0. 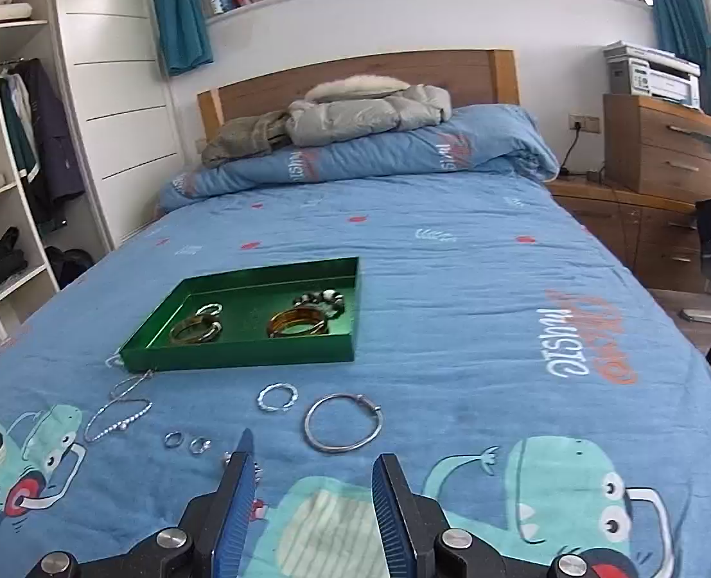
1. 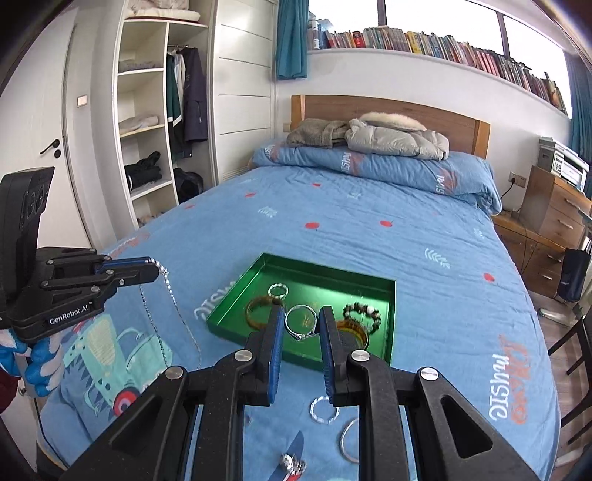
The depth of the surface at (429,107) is 117 centimetres.
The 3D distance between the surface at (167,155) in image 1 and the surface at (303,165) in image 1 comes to 88 centimetres.
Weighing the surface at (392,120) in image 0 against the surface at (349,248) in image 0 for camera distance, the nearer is the surface at (349,248) in image 0.
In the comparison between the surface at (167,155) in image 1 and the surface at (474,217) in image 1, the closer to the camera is the surface at (474,217) in image 1.
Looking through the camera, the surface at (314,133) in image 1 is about 124 centimetres away.
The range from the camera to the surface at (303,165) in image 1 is 134 centimetres.
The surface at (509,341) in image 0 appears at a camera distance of 42 centimetres.
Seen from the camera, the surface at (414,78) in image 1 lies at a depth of 114 centimetres.
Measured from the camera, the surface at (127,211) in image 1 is 97 centimetres away.
